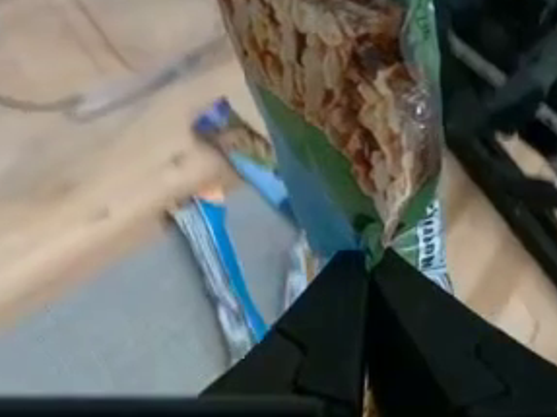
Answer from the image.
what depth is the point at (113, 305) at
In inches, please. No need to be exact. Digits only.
15
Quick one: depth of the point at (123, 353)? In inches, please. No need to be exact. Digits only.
14
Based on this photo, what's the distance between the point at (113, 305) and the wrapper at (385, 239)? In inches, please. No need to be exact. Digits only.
12
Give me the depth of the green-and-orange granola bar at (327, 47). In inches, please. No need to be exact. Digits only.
4
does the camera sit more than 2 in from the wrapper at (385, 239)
yes
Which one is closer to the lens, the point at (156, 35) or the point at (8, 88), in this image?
point at (8, 88)
